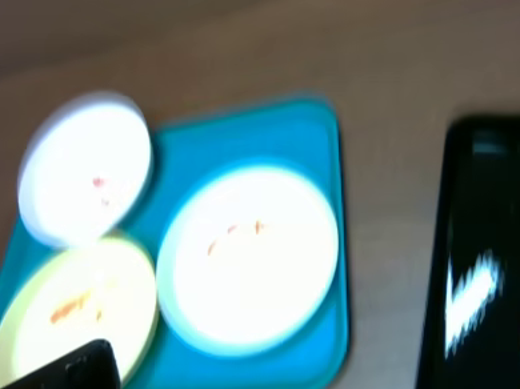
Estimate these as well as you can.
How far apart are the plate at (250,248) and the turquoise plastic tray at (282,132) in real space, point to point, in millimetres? Roughly 142mm.
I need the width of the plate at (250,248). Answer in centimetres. My estimate is 18.5cm.
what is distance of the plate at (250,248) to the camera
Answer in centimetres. 43.3cm from the camera.
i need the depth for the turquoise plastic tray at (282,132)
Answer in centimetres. Maybe 49.2cm.
